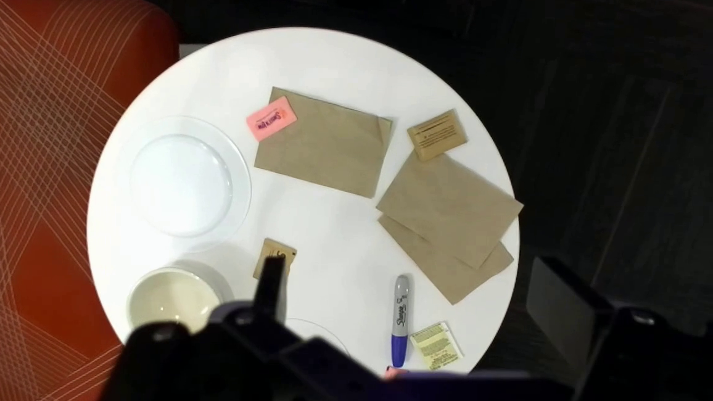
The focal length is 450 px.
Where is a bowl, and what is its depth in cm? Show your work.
Position in the image: (174, 298)
Edges: (129, 297), (220, 301)
Span in pixels = √((220 - 129)² + (301 - 297)²) = 91 px
Actual span ≈ 11.9 cm
Depth = focal length × actual span / span in pixels = 450 × 11.9 / 91 = 58.8 cm
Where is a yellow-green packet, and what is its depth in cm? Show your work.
Position in the image: (436, 345)
Edges: (420, 354), (454, 338)
Span in pixels = √((454 - 420)² + (354 - 338)²) = 38 px
Actual span ≈ 5.4 cm
Depth = focal length × actual span / span in pixels = 450 × 5.4 / 38 = 63.9 cm
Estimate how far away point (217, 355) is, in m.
0.112
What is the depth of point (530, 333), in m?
1.497
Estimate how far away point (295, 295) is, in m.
0.650
